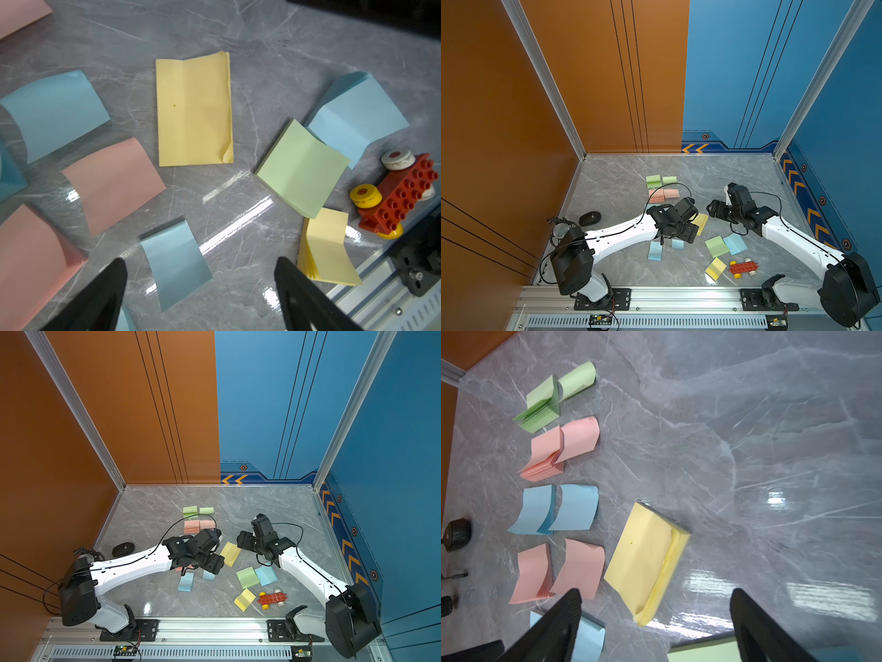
Straight-line distance, the blue page at (175, 263) to the spot at (405, 121), in cm? Digits only. -> 28.4
Which has the larger depth value, the spot at (416, 59) or the blue page at (175, 263)? -> spot at (416, 59)
How long would a straight line from the spot at (113, 133) to the spot at (126, 57) be, in cm? Digits only. -> 7.6
Please report the distance between the lens and the spot at (126, 57). Use cm. Digits only. -> 18.3
In terms of distance from the camera, does the spot at (396, 296) exceed the spot at (330, 137)? True or false? -> true
